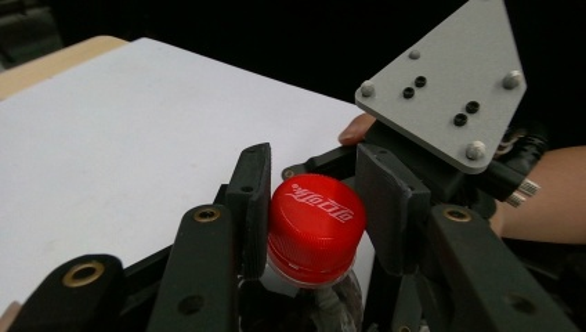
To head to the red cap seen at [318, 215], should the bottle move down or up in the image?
up
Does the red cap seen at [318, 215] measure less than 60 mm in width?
yes
